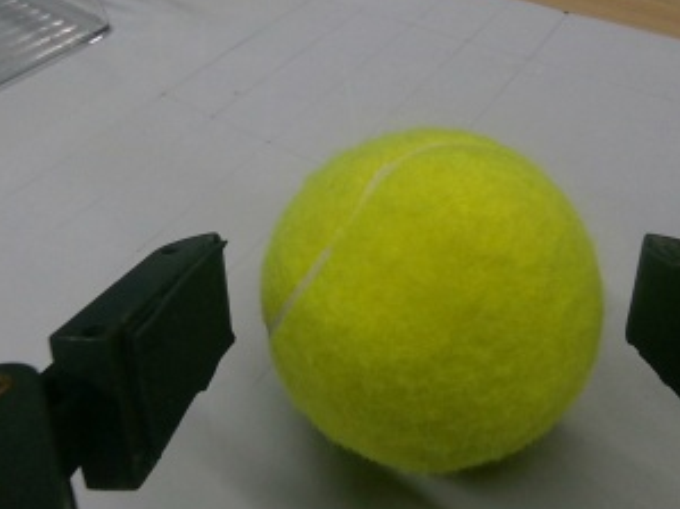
camera depth of the tennis ball at (433, 298): 71mm.
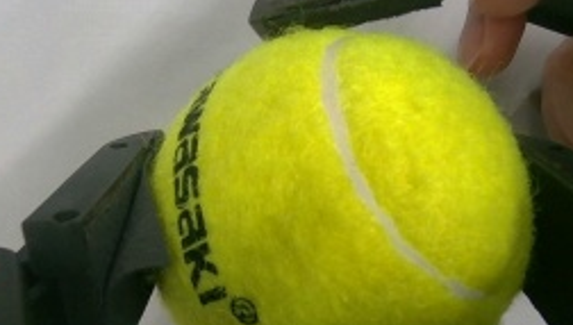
camera depth of the spot at (3, 103): 142mm.
